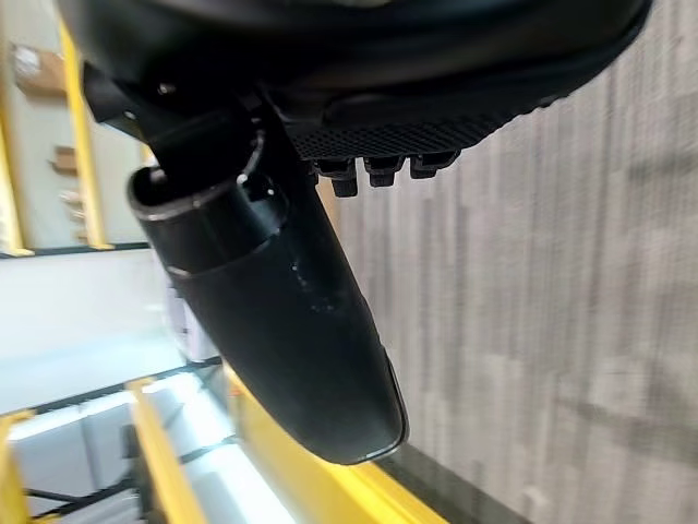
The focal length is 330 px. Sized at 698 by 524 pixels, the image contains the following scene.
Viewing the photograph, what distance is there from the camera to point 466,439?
0.76 m

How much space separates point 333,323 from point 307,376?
0.047 feet

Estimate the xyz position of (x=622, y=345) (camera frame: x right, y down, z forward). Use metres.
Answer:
(0.425, 0.115, 0.511)

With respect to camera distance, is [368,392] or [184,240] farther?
[368,392]

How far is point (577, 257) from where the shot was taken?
54.5cm

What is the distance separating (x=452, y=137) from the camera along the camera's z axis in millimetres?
71

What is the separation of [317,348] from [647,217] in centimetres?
59.2

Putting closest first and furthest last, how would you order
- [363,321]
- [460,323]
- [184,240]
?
[184,240] < [363,321] < [460,323]

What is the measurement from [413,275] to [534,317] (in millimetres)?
291

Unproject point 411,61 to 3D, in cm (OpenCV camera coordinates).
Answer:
(0.9, -3.1, 5.0)

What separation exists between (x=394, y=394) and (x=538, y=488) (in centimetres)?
76.1

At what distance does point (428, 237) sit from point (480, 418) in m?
0.42

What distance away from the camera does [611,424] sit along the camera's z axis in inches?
21.05

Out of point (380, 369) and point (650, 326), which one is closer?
point (380, 369)

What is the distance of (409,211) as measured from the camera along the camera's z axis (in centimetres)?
81.8

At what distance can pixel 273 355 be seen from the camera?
0.07 meters

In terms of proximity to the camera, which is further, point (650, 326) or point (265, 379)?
point (650, 326)

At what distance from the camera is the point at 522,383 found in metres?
0.64

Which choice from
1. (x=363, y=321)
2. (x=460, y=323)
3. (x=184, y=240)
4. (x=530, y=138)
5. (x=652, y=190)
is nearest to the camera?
(x=184, y=240)

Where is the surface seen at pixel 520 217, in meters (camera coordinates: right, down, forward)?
(0.318, -0.099, 0.608)

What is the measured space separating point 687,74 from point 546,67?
58.7 centimetres

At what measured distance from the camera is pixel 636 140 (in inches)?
18.36

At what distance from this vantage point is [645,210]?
1.537ft
